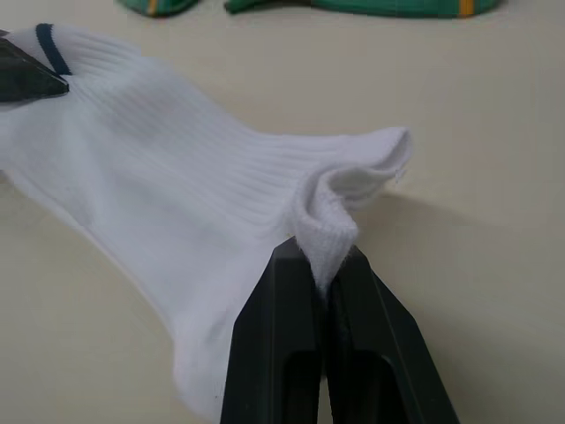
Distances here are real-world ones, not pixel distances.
The distance from the spot at pixel (86,229) to the spot at pixel (431,201) is 15cm.
Seen from the camera, the spot at pixel (431,201) lies at a depth of 13cm.
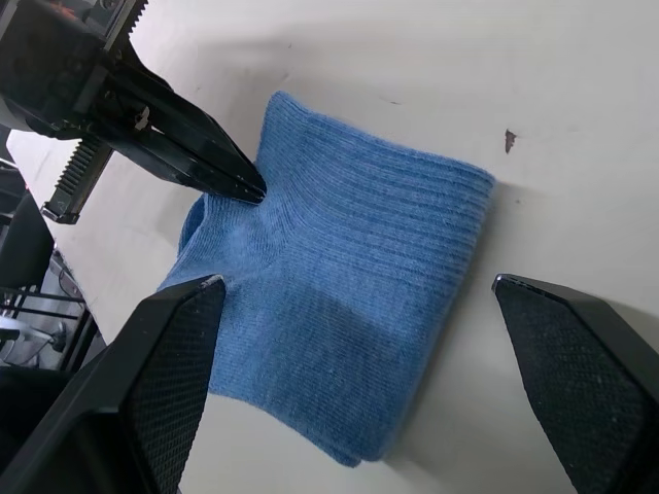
The distance from the spot at pixel (608,110) to the spot at pixel (120,304) is 22cm.
Seen from the camera, the spot at pixel (608,110) lies at a depth of 9cm.
